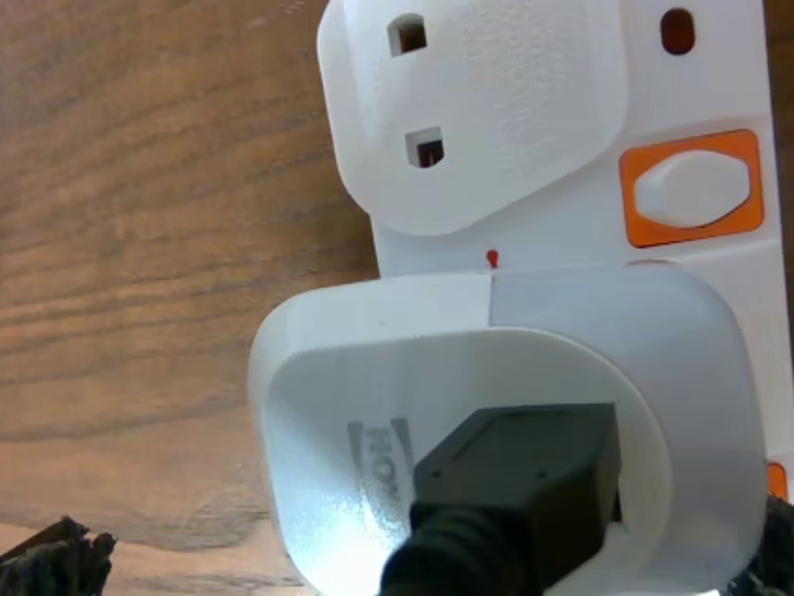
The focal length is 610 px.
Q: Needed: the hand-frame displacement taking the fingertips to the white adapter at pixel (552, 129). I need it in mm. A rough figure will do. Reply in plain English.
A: Travel 28 millimetres right, 61 millimetres up and 26 millimetres forward.
